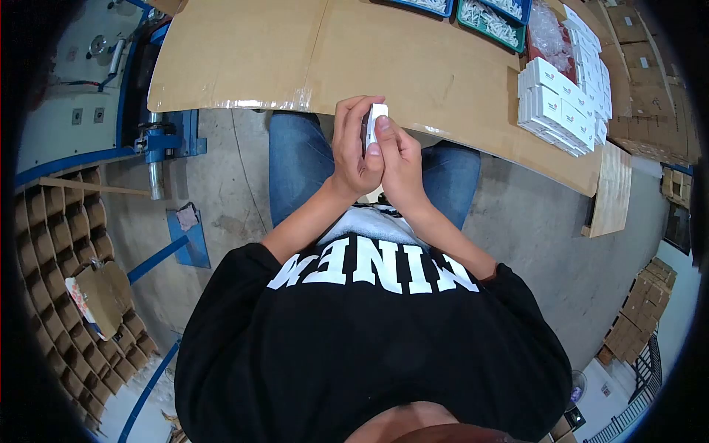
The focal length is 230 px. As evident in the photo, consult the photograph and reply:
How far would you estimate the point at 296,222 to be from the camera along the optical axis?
0.34m

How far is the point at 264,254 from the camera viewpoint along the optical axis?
330mm

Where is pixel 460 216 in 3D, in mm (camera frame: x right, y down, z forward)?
(274, 6, 577)

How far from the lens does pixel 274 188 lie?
520mm

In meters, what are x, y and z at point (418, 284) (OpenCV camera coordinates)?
(0.068, 0.082, 0.249)

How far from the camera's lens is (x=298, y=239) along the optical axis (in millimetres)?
340

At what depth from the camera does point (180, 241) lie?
126.5 centimetres

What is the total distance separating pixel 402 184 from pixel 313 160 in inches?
11.59

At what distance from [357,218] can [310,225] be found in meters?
0.07

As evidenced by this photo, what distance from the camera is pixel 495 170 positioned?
50.53 inches

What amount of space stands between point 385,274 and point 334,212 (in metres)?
0.13

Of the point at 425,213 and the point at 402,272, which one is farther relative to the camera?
the point at 425,213

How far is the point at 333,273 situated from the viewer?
0.24 metres

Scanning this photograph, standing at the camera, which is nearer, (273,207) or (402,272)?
(402,272)

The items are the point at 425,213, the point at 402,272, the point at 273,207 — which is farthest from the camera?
the point at 273,207

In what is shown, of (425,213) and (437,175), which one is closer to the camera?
(425,213)

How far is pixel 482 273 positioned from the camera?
1.107 ft

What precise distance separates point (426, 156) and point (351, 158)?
1.545ft

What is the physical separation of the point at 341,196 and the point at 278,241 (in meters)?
0.12

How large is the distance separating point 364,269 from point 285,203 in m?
0.31

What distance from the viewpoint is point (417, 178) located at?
0.29 meters

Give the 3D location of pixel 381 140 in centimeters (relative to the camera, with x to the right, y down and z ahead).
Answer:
(2.6, -8.9, 26.2)

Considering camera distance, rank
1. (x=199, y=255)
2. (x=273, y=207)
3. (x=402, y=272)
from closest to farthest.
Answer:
(x=402, y=272), (x=273, y=207), (x=199, y=255)
